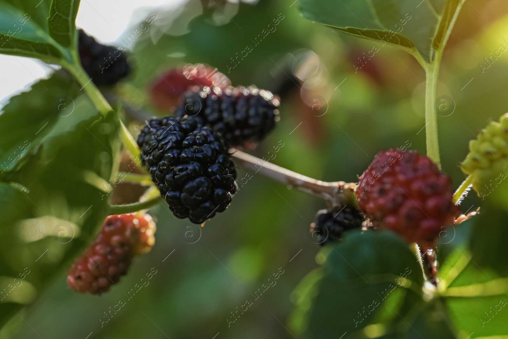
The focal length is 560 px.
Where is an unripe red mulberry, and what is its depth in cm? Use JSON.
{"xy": [407, 196], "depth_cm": 9.3}
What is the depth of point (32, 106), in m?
0.138
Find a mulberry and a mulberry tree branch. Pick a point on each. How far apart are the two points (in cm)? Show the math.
Mulberry: at (188, 166), depth ≈ 10.6 cm
Mulberry tree branch: at (298, 180), depth ≈ 11.1 cm
Gap across the image ≈ 2.2 cm
Depth gap = 11.1 − 10.6 = 0.5 cm
Distance = √(gap across the image² + depth gap²) = √(2.2² + 0.5²) = 2.3 cm
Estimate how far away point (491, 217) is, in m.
0.083
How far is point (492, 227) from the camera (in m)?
0.083
